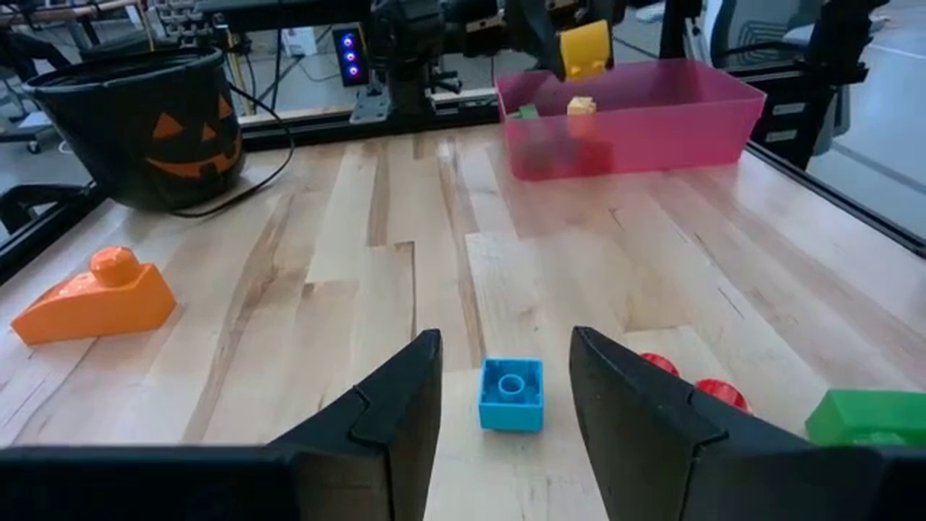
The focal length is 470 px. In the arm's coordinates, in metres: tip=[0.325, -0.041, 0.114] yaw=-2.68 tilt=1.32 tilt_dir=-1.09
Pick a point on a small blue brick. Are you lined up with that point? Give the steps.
Small blue brick: pixel (512, 375)
Where the gripper would land if lowered vertically: below the image
Error right in the image ≈ 0.004 m
Error up in the image ≈ 0.089 m
Image right, in the arm's axes = (cos(yaw), sin(yaw)) = (cos(-2.68), sin(-2.68)) = (-0.895, -0.445)
Image up, in the arm's axes = (-sin(yaw), cos(yaw)) = (0.445, -0.895)
Move = error right × image right + error up × image up = 0.004 × (-0.895, -0.445) + 0.089 × (0.445, -0.895) = (0.036, -0.081) m
Goal = tip + move = (0.325, -0.041) + (0.036, -0.081) = (0.361, -0.122) m
Distance to move = √(0.036² + (-0.081)²) = 0.089 m
Lined up (within 0.02 m)? 0.089 ≥ 0.02, so no
